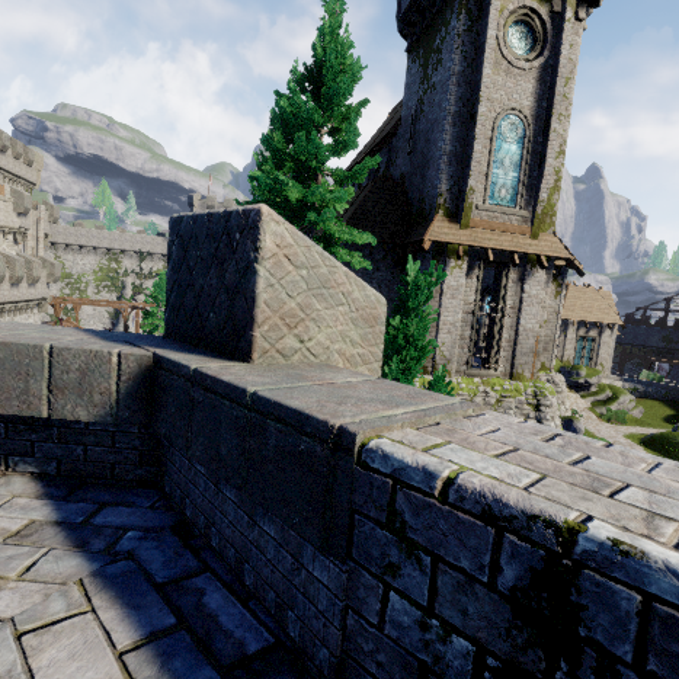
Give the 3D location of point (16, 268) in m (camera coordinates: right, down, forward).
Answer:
(-22.98, -5.06, 34.59)

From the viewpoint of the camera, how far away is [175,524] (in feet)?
9.94

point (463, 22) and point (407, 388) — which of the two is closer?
point (407, 388)

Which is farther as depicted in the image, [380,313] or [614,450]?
[380,313]

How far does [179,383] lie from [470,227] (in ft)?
60.4

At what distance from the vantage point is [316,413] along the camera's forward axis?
1932mm

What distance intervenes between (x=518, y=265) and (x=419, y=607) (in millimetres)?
20464

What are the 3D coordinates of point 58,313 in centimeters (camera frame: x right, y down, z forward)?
(-2758, -254, 4748)

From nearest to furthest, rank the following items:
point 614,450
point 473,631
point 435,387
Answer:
point 473,631
point 614,450
point 435,387

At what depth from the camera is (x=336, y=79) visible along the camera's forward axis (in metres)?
15.2

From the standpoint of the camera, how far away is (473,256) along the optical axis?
64.2 ft

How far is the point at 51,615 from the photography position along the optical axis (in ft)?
7.06

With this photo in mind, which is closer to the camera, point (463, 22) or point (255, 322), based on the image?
point (255, 322)

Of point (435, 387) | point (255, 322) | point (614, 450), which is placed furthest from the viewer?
point (435, 387)

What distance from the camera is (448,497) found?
4.71 feet

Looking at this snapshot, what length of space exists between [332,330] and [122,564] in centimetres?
186

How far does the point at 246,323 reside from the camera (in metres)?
2.96

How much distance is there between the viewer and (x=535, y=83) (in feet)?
63.0

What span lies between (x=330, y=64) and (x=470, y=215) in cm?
781

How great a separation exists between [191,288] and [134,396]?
88 centimetres

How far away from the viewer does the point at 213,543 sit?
2717 mm

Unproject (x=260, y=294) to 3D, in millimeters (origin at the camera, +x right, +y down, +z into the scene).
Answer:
(-480, -276, 2911)

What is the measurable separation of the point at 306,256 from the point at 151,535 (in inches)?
77.3
